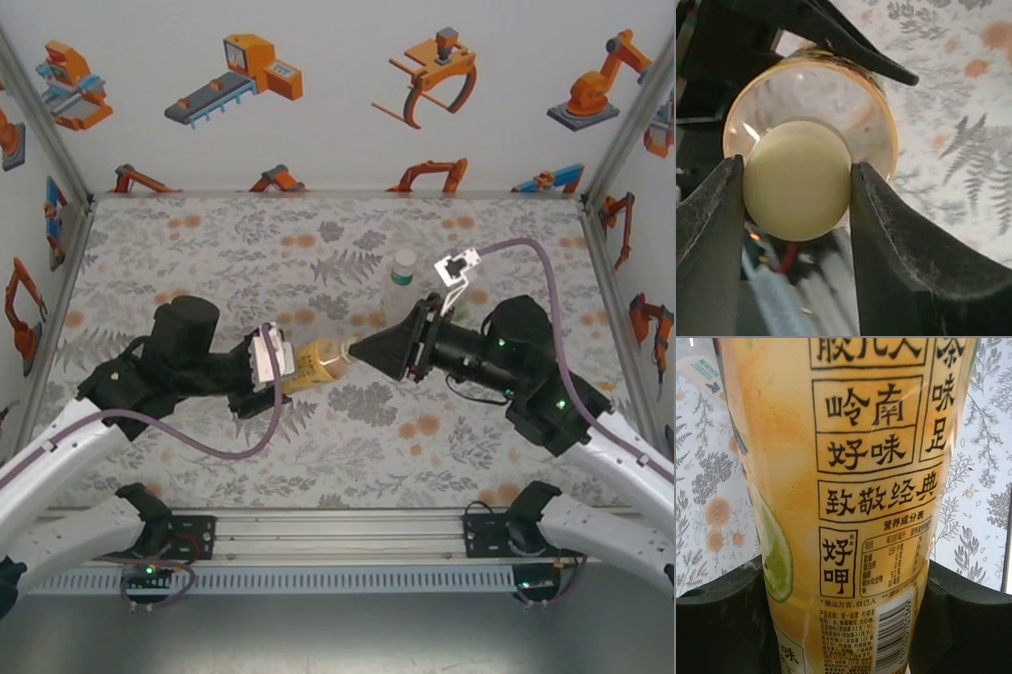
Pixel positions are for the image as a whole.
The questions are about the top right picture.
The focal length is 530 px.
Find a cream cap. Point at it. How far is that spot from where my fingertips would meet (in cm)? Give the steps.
Where the fingertips would meet: pixel (798, 169), depth: about 14.9 cm
Cream cap: pixel (792, 186), depth: about 14.5 cm
Forward = object depth - fingertip depth = 14.5 - 14.9 = -0.4 cm
Right of the fingertips: about -0.2 cm
Down from the fingertips: about 0.4 cm
Distance = sqrt(forward^2 + right^2 + down^2) = sqrt((-0.4)^2 + (-0.2)^2 + 0.4^2) = 0.6 cm
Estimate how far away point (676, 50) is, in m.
0.25
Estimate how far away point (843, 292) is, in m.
0.52
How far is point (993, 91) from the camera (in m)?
0.49
